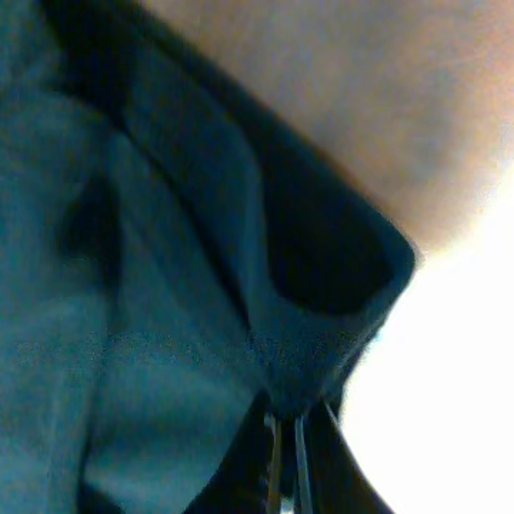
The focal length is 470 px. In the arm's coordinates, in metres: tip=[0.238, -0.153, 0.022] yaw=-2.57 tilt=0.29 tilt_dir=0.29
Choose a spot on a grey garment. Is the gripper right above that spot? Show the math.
Grey garment: at (220, 330)
Spot straight below the gripper: (318, 351)
Offset right in the picture: about -0.028 m
Offset up in the picture: about 0.001 m
Picture right, in the arm's axes = (cos(yaw), sin(yaw)) = (cos(-2.57), sin(-2.57)) = (-0.841, -0.541)
Picture up, in the arm's axes = (-sin(yaw), cos(yaw)) = (0.541, -0.841)
Move = offset right * picture right + offset up * picture up = -0.028 * (-0.841, -0.541) + 0.001 * (0.541, -0.841) = (0.024, 0.014) m
New position = tip + move = (0.238, -0.153) + (0.024, 0.014) = (0.262, -0.139) m
Distance to move = sqrt(0.024^2 + 0.014^2) = 0.028 m
Lined up (within 0.02 m)? 0.028 >= 0.02, so no
